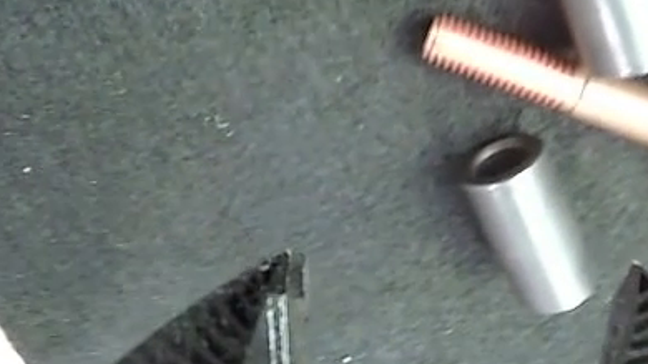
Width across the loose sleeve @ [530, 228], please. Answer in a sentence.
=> The loose sleeve @ [530, 228] is roughly 19 mm across.
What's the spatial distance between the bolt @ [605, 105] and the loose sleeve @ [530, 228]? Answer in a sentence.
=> A straight line from the bolt @ [605, 105] to the loose sleeve @ [530, 228] would be 32 mm long.
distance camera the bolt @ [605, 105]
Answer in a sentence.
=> The bolt @ [605, 105] appears at a camera distance of 150 mm.
